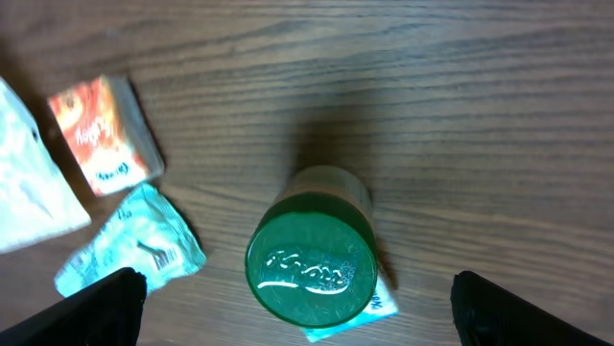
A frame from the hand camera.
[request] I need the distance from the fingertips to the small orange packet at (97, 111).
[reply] 19.4 cm
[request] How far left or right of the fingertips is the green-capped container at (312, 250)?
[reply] right: 0.3 cm
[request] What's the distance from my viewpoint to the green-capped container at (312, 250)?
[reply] 13.4 cm
